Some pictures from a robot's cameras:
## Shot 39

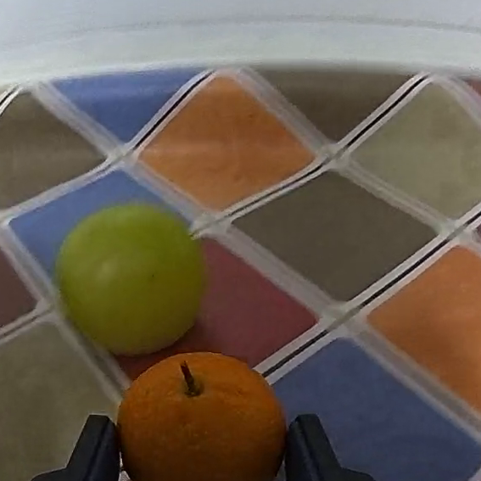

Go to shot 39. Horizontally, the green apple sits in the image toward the left.
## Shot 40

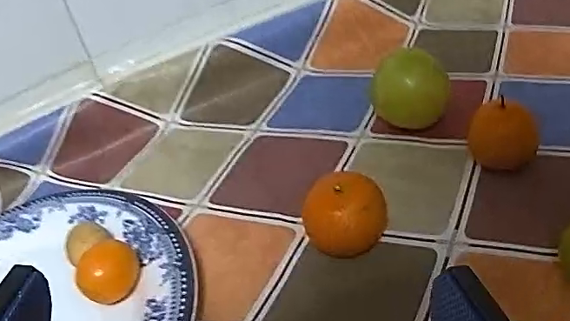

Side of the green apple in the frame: right.
